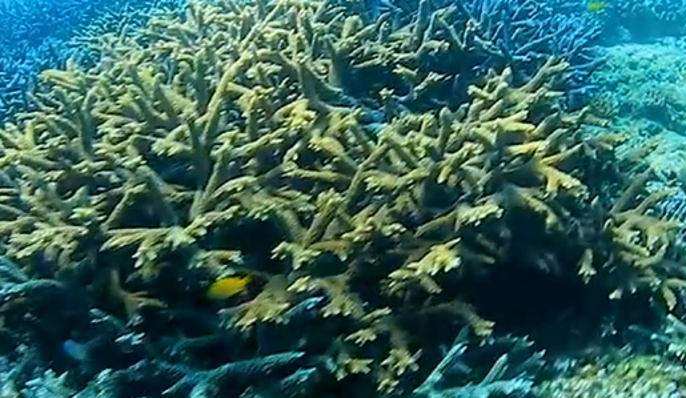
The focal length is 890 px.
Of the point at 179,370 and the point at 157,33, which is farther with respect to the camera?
the point at 157,33

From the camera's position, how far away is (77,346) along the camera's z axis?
13.2 ft

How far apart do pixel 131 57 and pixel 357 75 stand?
1484 millimetres

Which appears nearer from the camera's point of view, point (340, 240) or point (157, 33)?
point (340, 240)

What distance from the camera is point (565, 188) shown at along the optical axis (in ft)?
14.2

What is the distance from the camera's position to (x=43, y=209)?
4373 millimetres

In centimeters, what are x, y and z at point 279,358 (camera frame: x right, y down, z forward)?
(-28, 69, 384)

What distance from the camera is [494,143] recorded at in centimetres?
429

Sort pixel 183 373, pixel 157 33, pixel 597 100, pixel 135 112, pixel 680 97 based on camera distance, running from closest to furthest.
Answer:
pixel 183 373 < pixel 135 112 < pixel 157 33 < pixel 597 100 < pixel 680 97

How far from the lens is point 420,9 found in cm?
618

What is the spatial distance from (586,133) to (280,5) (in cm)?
212

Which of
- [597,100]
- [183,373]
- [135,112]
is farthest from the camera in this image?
[597,100]

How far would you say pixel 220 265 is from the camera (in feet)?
13.1

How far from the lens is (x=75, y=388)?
3987mm

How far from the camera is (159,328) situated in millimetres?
4138

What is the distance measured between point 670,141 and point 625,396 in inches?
199

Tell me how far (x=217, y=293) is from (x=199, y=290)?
0.22 m

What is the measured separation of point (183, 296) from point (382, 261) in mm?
952

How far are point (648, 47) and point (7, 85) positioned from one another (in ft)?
28.1

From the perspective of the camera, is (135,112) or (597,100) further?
(597,100)

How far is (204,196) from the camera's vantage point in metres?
4.17

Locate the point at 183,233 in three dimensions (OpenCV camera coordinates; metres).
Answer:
(-0.73, 0.16, 3.99)

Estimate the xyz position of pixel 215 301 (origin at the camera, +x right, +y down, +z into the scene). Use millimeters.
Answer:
(-597, 478, 4121)
